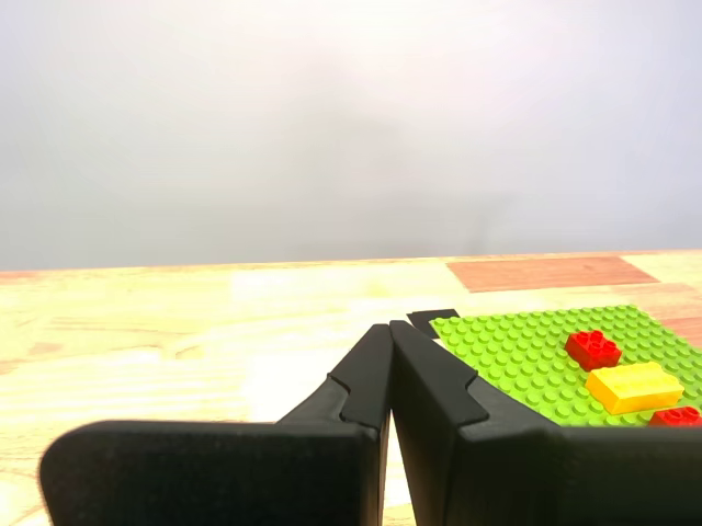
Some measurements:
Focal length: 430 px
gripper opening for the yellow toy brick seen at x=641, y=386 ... 38 millimetres
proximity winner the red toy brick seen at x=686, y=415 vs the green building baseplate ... the red toy brick
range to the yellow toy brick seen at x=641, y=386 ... 339 millimetres
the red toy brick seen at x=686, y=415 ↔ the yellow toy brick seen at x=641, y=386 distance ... 33 millimetres
